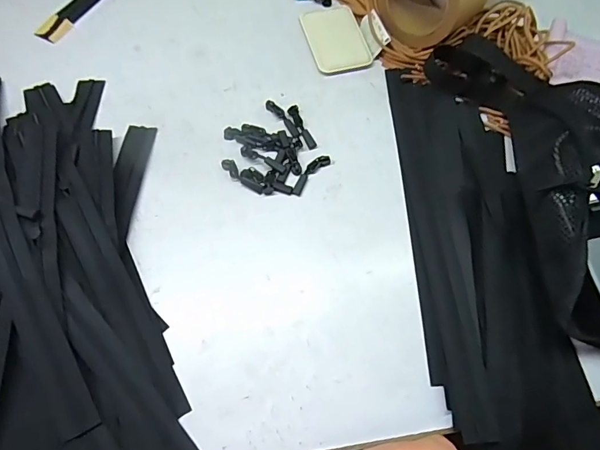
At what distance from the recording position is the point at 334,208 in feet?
1.412

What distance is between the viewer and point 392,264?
406mm

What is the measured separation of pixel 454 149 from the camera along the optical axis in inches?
17.62

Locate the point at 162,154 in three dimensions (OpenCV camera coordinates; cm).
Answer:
(-14.7, -7.5, 44.7)

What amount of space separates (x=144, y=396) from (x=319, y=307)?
166mm

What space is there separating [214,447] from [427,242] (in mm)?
264

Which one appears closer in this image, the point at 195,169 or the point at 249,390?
the point at 249,390

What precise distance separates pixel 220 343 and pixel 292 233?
12.5 centimetres

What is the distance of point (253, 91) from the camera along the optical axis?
0.493m

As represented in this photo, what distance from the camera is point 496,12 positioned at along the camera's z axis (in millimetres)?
507

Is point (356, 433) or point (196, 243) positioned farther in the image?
point (196, 243)

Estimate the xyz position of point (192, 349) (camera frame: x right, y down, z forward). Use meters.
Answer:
(-0.094, 0.109, 0.363)

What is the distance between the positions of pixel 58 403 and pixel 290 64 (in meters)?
0.421

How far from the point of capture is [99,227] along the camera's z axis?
0.380 meters

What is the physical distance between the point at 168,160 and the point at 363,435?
1.067 feet

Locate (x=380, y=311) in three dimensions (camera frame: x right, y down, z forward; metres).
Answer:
(0.075, 0.080, 0.388)

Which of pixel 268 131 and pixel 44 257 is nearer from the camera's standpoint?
pixel 44 257

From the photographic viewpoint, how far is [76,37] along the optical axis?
20.49 inches

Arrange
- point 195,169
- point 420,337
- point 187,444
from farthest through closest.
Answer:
point 195,169, point 420,337, point 187,444

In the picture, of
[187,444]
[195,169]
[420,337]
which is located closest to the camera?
[187,444]

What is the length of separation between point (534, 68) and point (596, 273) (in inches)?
9.61

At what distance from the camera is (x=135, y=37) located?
52.1 centimetres

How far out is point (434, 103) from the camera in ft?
1.575
